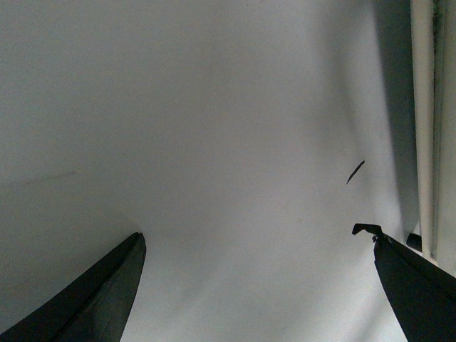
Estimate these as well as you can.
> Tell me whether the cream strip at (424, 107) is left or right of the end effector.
right
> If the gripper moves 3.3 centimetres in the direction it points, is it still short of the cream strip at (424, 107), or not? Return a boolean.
true
